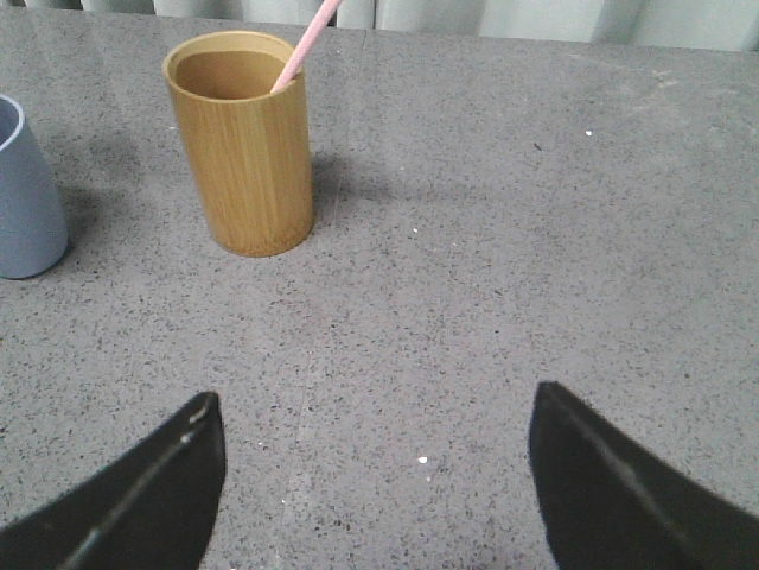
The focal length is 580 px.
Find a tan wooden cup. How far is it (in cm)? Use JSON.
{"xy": [243, 147], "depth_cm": 34.3}
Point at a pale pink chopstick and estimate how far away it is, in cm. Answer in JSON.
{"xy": [306, 40], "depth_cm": 31.3}
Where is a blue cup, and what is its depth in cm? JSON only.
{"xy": [24, 196], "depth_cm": 35.8}
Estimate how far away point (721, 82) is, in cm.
59.0
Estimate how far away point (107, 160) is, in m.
0.483
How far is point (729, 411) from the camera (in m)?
0.351
